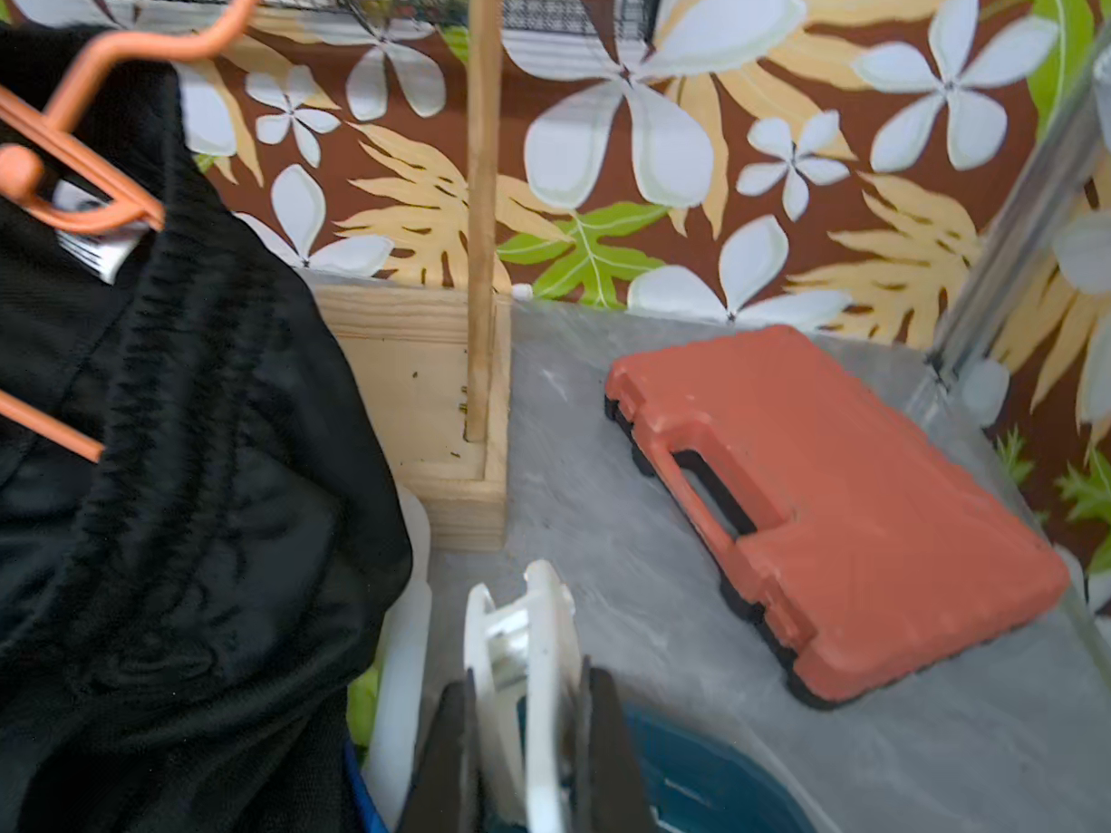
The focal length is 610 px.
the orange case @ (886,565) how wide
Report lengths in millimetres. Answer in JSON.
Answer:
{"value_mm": 260}
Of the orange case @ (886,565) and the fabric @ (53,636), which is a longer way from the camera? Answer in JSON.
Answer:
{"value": "orange case"}
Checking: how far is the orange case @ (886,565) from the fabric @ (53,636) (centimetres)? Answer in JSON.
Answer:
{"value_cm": 41.0}
